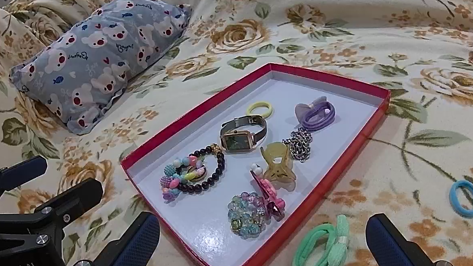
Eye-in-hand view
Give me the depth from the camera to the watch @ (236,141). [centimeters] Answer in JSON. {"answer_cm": 28.6}
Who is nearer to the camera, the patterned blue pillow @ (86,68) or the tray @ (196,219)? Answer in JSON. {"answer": "tray"}
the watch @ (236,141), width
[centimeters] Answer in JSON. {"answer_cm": 5.5}
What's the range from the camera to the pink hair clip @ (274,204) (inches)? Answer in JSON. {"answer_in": 8.0}
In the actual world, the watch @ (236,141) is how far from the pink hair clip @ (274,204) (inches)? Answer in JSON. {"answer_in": 4.2}
